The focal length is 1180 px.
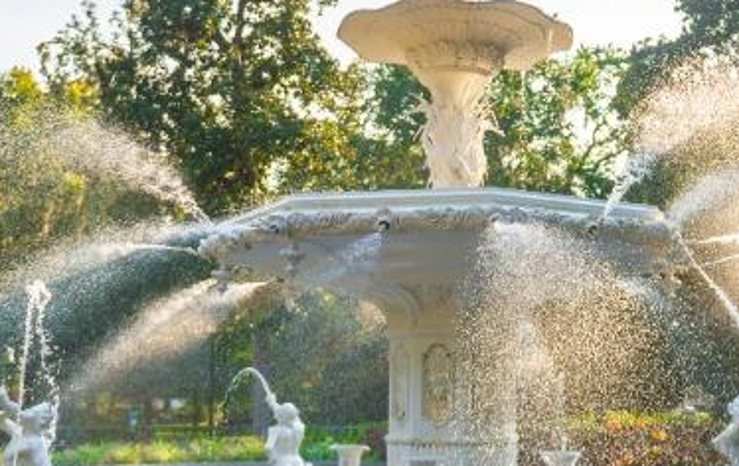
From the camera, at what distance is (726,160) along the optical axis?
26.6 m

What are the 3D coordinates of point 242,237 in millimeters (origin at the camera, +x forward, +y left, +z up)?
(10116, 1052, -45)

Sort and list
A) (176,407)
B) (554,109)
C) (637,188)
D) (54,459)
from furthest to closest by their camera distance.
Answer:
(176,407) → (554,109) → (637,188) → (54,459)

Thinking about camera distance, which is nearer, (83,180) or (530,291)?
(530,291)

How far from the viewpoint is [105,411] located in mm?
46299

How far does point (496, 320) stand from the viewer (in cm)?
1079

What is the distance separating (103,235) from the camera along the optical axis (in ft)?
97.1

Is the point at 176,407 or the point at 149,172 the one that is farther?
the point at 176,407

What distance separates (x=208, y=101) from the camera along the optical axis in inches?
1200

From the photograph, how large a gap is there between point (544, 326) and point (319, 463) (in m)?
8.97

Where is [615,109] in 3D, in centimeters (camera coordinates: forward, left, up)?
(3173, -665, 336)

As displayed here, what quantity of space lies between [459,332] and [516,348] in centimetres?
77

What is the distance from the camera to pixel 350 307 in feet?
127

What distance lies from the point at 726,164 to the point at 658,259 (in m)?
16.7

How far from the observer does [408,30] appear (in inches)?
454

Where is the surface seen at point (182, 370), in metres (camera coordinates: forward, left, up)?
(40.74, 6.22, -4.64)

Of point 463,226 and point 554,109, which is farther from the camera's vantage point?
point 554,109

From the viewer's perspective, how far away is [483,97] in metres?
12.2

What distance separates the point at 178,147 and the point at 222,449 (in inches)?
343

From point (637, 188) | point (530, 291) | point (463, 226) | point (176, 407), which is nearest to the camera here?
point (463, 226)

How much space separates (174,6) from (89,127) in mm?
3757

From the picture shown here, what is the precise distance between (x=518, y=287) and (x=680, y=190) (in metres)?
17.4

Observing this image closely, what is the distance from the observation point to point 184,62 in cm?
3125
